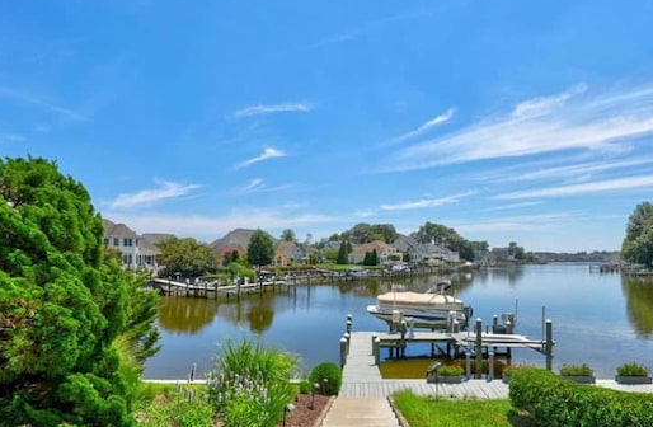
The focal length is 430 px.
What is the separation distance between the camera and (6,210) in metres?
3.01

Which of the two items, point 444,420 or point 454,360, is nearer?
point 444,420

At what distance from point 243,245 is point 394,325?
60.7 m

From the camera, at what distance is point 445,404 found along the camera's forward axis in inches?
350

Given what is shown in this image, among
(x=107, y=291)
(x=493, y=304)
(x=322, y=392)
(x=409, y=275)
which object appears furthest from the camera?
(x=409, y=275)

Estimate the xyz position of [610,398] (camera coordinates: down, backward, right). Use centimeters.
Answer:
(235, -511, 362)

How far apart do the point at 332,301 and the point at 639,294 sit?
32.9m

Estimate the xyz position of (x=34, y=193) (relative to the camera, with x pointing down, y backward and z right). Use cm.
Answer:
(-14, -332, -212)

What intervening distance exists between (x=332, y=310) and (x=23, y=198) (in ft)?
100

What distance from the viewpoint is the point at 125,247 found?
5879 cm

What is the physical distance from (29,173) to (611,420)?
21.3ft

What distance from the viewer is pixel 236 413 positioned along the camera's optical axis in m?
4.76

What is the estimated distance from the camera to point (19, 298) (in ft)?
8.94

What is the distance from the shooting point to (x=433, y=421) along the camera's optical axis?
21.4 feet

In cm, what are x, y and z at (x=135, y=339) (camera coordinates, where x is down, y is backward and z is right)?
(263, -909, -392)

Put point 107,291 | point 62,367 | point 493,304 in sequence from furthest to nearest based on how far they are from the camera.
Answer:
1. point 493,304
2. point 107,291
3. point 62,367

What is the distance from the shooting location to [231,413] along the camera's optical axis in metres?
4.79

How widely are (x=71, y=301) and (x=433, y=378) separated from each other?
1110cm

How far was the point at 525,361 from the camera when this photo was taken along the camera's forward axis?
55.1 feet

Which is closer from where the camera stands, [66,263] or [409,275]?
[66,263]

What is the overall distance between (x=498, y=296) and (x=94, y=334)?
4561cm

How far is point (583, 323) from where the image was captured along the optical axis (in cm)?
2566

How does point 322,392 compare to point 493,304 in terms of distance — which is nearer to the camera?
point 322,392
